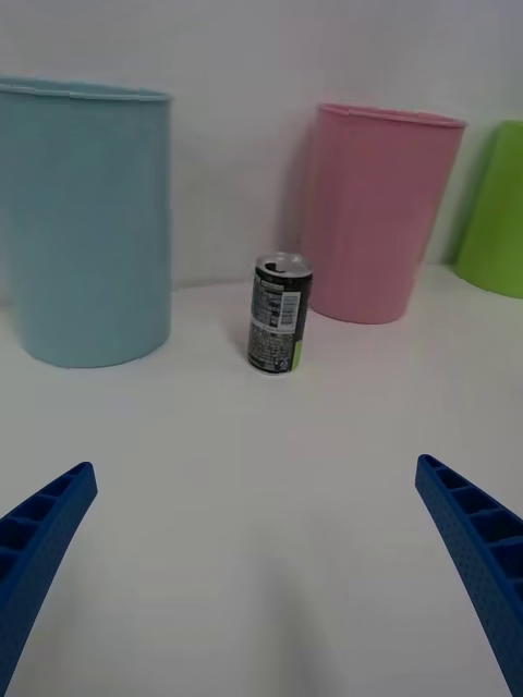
Question: I need to know which of the light blue bin at 86,217 and the pink bin at 377,212 is farther from the camera.
Answer: the pink bin

Question: Is the small black aluminum can at 279,313 in excess of 20 centimeters from the lens?
Answer: yes

Question: depth check: point 350,632 beyond the lime green bin at 495,206?
Answer: no

Question: Is it point 155,596 or point 375,87 that's closer to the camera?
Answer: point 155,596

Question: Which one is more in the foreground, point 438,622 or point 473,58?
Answer: point 438,622

Question: Measure how far the light blue bin at 86,217 and the pink bin at 377,212 are from each other.
Answer: 28.3 centimeters

Question: How far does point 417,175 lie from the point of view of this shot?
Answer: 42.0 centimeters

Question: the camera and point 151,383 more than 64 centimeters apart?
Answer: no

